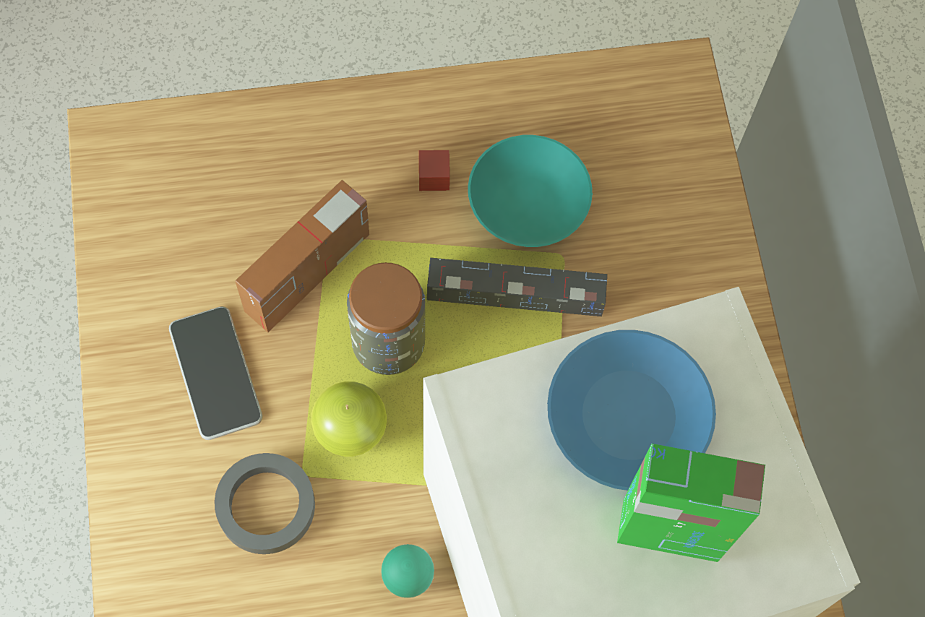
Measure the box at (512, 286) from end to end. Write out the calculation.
Physical span: about 20.4 cm
Opposite edges: (427, 278), (606, 295)
Span in pixels = sqrt((606 - 427)^2 + (295 - 278)^2) = 180 px
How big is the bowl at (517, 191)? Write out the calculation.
Physical span: about 14.6 cm
Opposite edges: (468, 191), (592, 191)
Span in pixels = 592 - 468 = 124 px
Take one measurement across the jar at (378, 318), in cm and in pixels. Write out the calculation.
Physical span: about 8.1 cm
Opposite edges: (348, 318), (424, 318)
Span in pixels = 424 - 348 = 76 px
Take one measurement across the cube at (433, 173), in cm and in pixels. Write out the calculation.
Physical span: about 4.7 cm
Opposite edges: (433, 150), (434, 190)
Span in pixels = sqrt((434 - 433)^2 + (190 - 150)^2) = 40 px
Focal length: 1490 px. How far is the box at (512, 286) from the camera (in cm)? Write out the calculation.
Distance from the camera = focal length * physical span / span in pixels = 1490 * 20.4 / 180 = 168.9 cm
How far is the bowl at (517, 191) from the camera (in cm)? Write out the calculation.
Distance from the camera = focal length * physical span / span in pixels = 1490 * 14.6 / 124 = 175.4 cm
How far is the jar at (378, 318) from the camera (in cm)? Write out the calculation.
Distance from the camera = focal length * physical span / span in pixels = 1490 * 8.1 / 76 = 158.8 cm
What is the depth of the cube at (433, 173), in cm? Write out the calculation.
Distance from the camera = focal length * physical span / span in pixels = 1490 * 4.7 / 40 = 175.1 cm
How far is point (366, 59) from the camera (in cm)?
290.3
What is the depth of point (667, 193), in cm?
179.7
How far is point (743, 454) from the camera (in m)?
1.334
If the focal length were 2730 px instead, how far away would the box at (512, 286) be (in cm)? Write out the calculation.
Distance from the camera = focal length * physical span / span in pixels = 2730 * 20.4 / 180 = 309.4 cm
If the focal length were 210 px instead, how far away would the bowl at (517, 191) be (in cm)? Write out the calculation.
Distance from the camera = focal length * physical span / span in pixels = 210 * 14.6 / 124 = 24.7 cm
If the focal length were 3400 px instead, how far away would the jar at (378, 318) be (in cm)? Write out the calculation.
Distance from the camera = focal length * physical span / span in pixels = 3400 * 8.1 / 76 = 362.4 cm
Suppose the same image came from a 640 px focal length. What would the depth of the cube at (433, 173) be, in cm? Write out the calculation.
Distance from the camera = focal length * physical span / span in pixels = 640 * 4.7 / 40 = 75.2 cm
